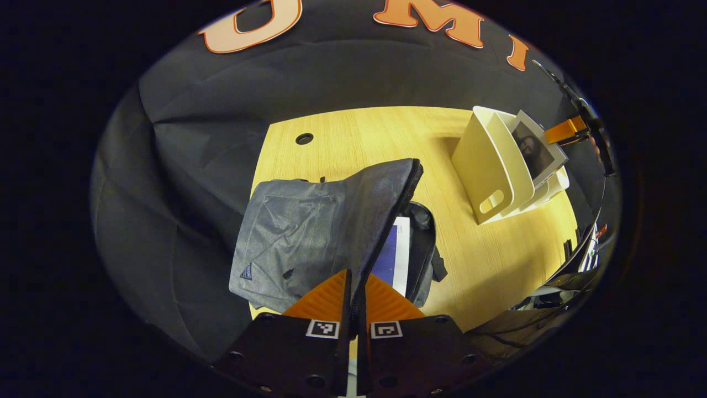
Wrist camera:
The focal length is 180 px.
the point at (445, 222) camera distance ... 34.7 cm.
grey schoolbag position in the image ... (309, 232)
